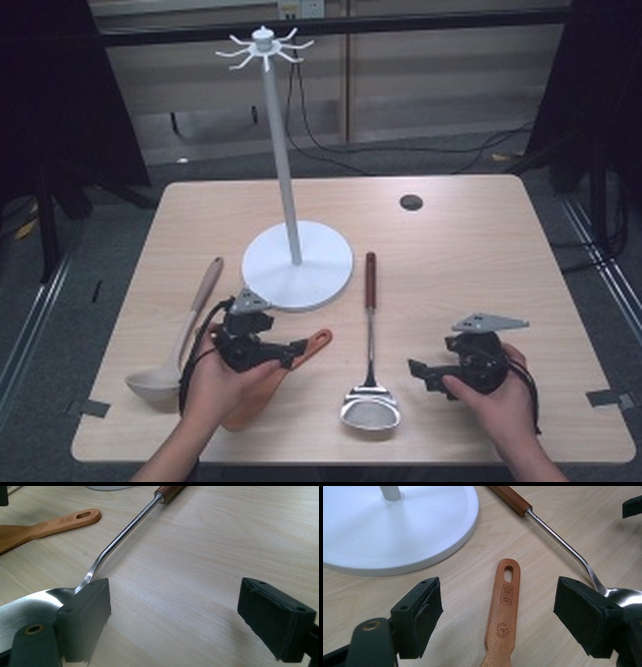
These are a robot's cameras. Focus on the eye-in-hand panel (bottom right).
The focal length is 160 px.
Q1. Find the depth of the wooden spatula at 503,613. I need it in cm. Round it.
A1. 15 cm

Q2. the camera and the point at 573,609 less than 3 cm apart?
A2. nope

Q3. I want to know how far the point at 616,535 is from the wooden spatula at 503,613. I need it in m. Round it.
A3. 0.23 m

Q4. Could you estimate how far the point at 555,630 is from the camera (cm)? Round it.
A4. 15 cm

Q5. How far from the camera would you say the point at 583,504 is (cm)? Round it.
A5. 27 cm

